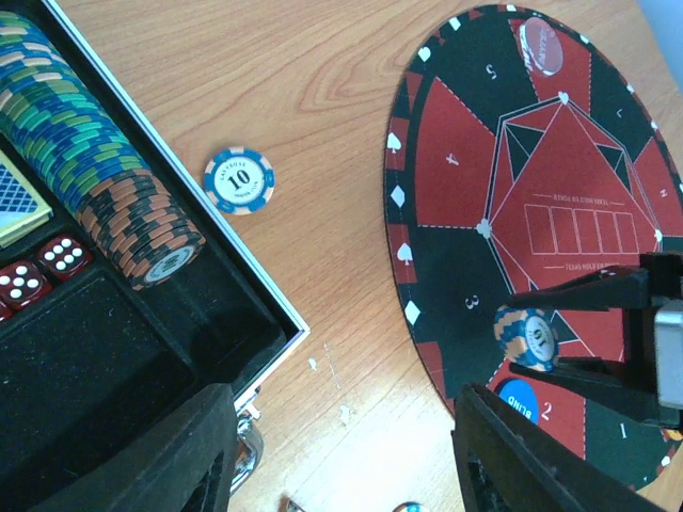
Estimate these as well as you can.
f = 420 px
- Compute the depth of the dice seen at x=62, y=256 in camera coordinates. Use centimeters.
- Approximately 18.1 cm
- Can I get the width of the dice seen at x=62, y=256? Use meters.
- Approximately 0.017 m
